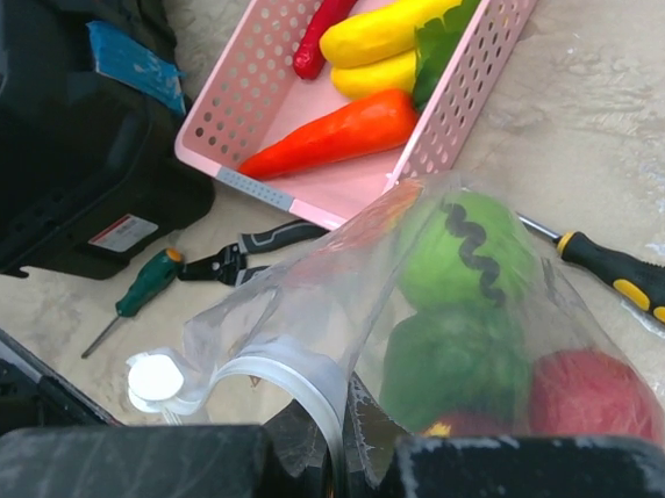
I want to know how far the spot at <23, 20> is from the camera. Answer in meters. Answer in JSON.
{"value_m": 0.378}

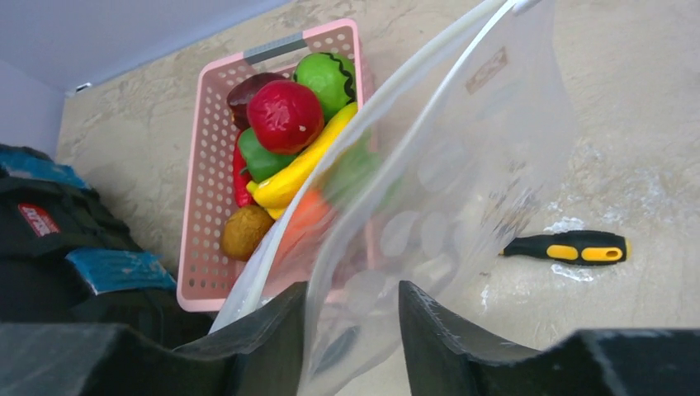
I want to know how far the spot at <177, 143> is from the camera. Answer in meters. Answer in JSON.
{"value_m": 0.542}

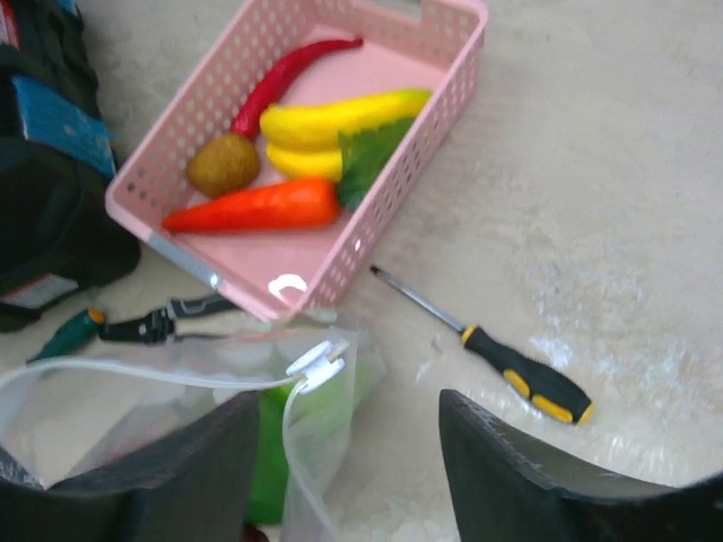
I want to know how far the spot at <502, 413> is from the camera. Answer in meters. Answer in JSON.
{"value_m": 0.370}

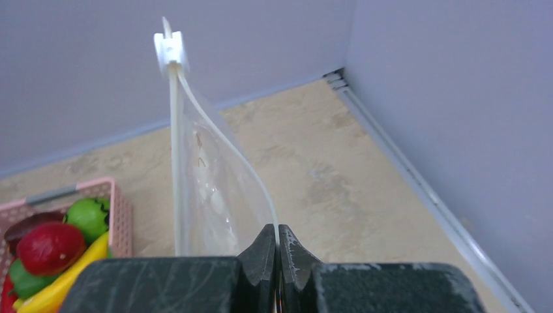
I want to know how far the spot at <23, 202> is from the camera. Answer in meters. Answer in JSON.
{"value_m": 0.461}

